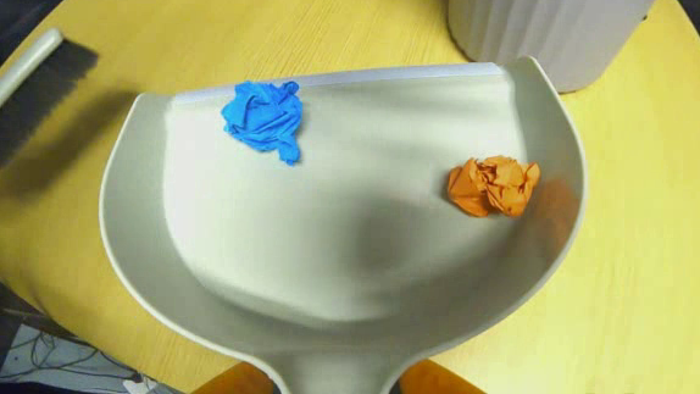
Q: what is distance of the spot at pixel (520, 278) to the camera
A. 12.6 cm
B. 7.4 cm
A: A
Q: What's the range from the camera to the spot at pixel (40, 276)?
A. 44.5 cm
B. 28.9 cm
C. 18.7 cm
D. 12.1 cm
A: C
Q: Straight-line distance, the spot at pixel (520, 278) to the spot at pixel (195, 206)?
A. 8.5 cm
B. 39.7 cm
C. 23.8 cm
D. 14.2 cm
A: D
Q: Compute the depth of the spot at pixel (140, 333) in camera coordinates.
A. 17.5 cm
B. 24.7 cm
C. 49.1 cm
D. 34.8 cm
A: A
Q: If you measured straight from the spot at pixel (182, 100) to the spot at pixel (140, 333) with a ruler, what would you get?
A. 14.4 cm
B. 8.5 cm
C. 5.1 cm
D. 24.3 cm
A: A
Q: Tell me the distance from the viewpoint to the spot at pixel (422, 12).
A. 15.3 cm
B. 25.9 cm
C. 9.1 cm
D. 43.8 cm
A: B
Q: Please give distance of the spot at pixel (422, 12) from the spot at pixel (338, 278).
A. 12.6 cm
B. 22.8 cm
A: B
